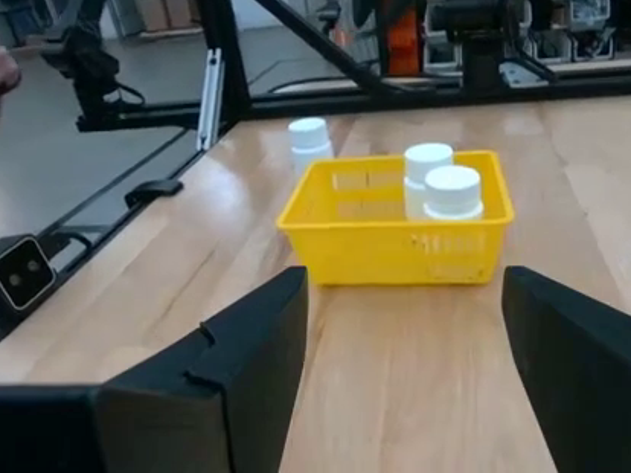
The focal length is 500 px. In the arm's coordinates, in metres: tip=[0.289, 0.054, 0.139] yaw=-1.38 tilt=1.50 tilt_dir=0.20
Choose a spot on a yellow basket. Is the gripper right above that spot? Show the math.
Yellow basket: pixel (358, 246)
Going straight down, the gripper lands: below the image
Error right in the image ~ -0.022 m
Error up in the image ~ 0.197 m
Image right, in the arm's axes = (cos(yaw), sin(yaw)) = (cos(-1.38), sin(-1.38)) = (0.190, -0.982)
Image up, in the arm's axes = (-sin(yaw), cos(yaw)) = (0.982, 0.190)
Move = error right * image right + error up * image up = -0.022 * (0.190, -0.982) + 0.197 * (0.982, 0.190) = (0.189, 0.059) m
Goal = tip + move = (0.289, 0.054) + (0.189, 0.059) = (0.478, 0.113) m
Distance to move = sqrt(0.189**2 + 0.059**2) = 0.198 m
Lined up (within 0.02 m)? 0.198 >= 0.02, so no
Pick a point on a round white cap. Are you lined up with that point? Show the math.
Round white cap: pixel (430, 154)
Going straight down, the gripper lands: below the image
Error right in the image ~ 0.035 m
Error up in the image ~ 0.251 m
Image right, in the arm's axes = (cos(yaw), sin(yaw)) = (cos(-1.38), sin(-1.38)) = (0.190, -0.982)
Image up, in the arm's axes = (-sin(yaw), cos(yaw)) = (0.982, 0.190)
Move = error right * image right + error up * image up = 0.035 * (0.190, -0.982) + 0.251 * (0.982, 0.190) = (0.253, 0.013) m
Goal = tip + move = (0.289, 0.054) + (0.253, 0.013) = (0.542, 0.067) m
Distance to move = sqrt(0.253**2 + 0.013**2) = 0.253 m
Lined up (within 0.02 m)? 0.253 >= 0.02, so no
